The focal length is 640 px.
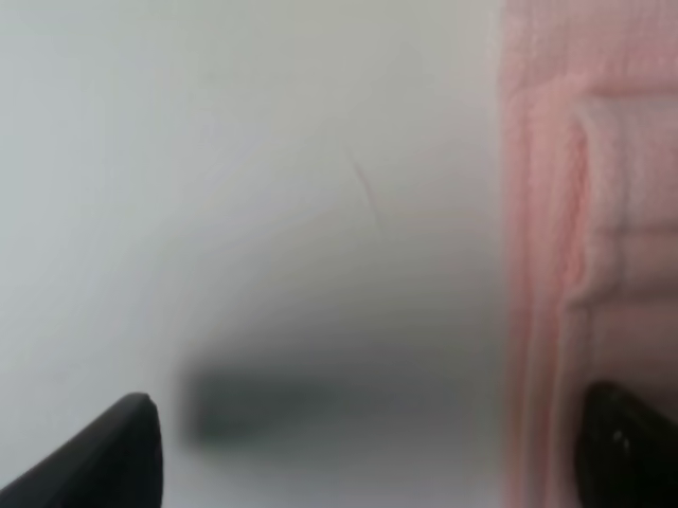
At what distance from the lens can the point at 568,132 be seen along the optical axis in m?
0.108

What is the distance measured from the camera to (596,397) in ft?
0.349

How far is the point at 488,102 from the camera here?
11.2 centimetres

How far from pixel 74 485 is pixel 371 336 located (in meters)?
0.058

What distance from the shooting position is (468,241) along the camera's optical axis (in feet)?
0.385

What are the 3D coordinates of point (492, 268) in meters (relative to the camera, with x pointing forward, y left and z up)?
(0.118, -0.028, -0.003)

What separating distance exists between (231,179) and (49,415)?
5.9cm

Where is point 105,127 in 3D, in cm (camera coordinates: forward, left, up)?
(11.4, 4.1, 2.2)

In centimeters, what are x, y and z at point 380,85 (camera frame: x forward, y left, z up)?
(11.1, -0.7, 2.9)

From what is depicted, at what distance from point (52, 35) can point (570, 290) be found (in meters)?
0.099

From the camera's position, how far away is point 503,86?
11.0 cm

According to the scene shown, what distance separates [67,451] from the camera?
0.088 m

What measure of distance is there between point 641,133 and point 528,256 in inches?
1.08

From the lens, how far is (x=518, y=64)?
4.28 inches

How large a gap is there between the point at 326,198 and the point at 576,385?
57 mm

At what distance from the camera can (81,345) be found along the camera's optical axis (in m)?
0.123

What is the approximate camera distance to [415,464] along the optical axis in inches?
5.07

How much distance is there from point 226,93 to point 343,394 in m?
0.060
